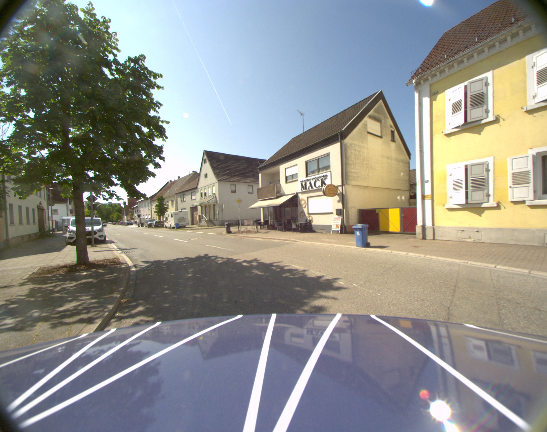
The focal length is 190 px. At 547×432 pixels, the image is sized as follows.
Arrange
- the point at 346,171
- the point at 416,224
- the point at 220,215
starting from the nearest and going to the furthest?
the point at 416,224
the point at 346,171
the point at 220,215

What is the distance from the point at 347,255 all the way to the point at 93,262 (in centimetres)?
1047

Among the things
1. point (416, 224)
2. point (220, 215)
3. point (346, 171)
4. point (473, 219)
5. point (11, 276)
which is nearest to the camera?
point (11, 276)

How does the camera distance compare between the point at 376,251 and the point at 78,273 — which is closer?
the point at 78,273

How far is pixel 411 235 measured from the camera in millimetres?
10257

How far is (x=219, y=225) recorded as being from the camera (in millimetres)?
29010

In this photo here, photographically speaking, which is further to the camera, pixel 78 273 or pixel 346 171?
pixel 346 171

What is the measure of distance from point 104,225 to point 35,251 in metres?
3.86

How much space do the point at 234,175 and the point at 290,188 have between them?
672 inches

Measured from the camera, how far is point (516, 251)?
650 cm

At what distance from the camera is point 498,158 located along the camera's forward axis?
6811 millimetres

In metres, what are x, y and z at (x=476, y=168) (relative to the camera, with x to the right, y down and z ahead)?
(7.53, -1.83, 7.15)

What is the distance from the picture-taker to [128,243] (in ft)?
47.8

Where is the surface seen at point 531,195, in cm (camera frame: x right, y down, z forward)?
(832, -73, 621)

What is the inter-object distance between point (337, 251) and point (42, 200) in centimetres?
3234

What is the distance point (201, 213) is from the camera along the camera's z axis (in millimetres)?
34588

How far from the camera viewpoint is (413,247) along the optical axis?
26.2 ft

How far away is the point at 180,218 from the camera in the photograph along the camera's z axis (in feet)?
101

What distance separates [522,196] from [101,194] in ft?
48.3

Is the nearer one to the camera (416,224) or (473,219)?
(473,219)

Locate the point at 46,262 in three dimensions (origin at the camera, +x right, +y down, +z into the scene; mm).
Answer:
(-9796, 1909, 8258)

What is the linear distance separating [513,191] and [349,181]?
22.0 ft

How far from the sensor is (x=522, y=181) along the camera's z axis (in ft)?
20.9
